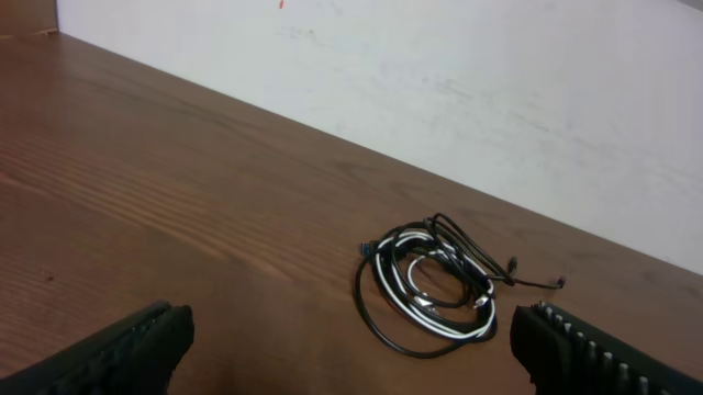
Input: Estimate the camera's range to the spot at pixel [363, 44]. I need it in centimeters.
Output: The spot at pixel [363, 44] sits about 54.4 cm away.
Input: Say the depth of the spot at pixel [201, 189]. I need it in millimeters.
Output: The camera is 383 mm from the spot at pixel [201, 189].
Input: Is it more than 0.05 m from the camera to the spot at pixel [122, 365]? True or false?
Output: true
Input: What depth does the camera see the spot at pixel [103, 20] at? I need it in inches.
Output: Roughly 22.6 in.
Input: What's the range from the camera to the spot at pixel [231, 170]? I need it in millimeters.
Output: Looks like 431 mm.
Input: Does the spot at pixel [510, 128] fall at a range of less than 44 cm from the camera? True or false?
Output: false
